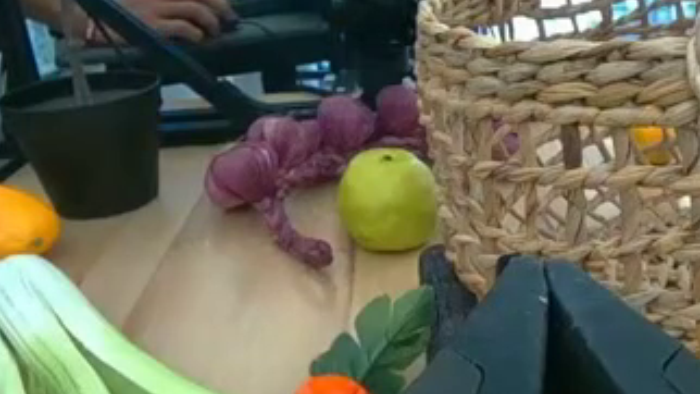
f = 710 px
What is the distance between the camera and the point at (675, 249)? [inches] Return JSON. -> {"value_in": 8.7}
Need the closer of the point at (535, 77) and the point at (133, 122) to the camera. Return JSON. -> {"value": "point at (535, 77)"}
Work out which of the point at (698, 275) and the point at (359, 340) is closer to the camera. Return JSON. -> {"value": "point at (698, 275)"}
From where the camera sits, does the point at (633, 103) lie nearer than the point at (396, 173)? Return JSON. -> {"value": true}
